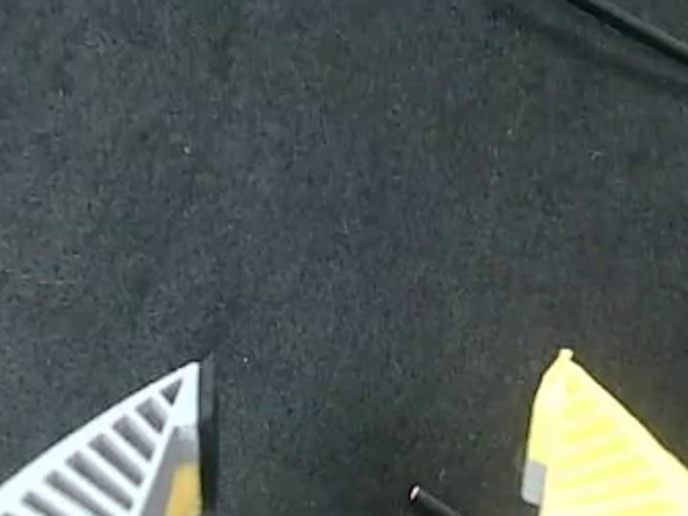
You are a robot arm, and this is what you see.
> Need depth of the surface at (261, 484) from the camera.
18.9 cm
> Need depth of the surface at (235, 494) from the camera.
18.7 cm
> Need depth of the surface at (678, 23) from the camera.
24.2 cm
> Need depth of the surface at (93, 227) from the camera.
19.6 cm
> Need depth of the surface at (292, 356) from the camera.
19.7 cm
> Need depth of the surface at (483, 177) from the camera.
21.9 cm
